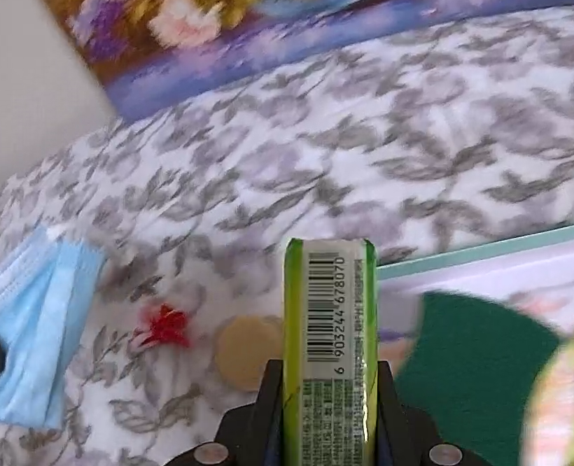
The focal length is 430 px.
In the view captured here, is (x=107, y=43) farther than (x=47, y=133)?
No

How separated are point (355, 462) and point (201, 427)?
0.221 meters

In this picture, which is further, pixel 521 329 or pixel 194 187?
pixel 194 187

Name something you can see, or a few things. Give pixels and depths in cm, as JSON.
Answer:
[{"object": "red flower", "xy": [168, 327], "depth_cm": 31.5}, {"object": "dark green cloth", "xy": [469, 362], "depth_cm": 16.4}, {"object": "green tissue pack", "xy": [329, 376], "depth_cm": 9.2}]

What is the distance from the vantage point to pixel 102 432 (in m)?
0.306

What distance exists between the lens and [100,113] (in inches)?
23.83

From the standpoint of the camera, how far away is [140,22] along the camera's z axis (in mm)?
440

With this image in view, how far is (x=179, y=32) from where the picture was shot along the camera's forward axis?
1.477ft

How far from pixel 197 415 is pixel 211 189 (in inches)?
7.64

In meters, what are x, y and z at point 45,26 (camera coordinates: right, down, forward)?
(-0.340, -0.290, 0.481)

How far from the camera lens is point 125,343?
0.346 m

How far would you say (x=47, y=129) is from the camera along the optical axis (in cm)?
62.0

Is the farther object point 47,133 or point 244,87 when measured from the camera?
point 47,133

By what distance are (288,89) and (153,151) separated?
0.172 meters

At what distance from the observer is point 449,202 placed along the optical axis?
293 millimetres

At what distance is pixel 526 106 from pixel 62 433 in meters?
0.496

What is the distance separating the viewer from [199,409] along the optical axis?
0.284 meters

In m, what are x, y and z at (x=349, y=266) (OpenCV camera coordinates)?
(0.015, 0.008, 0.099)
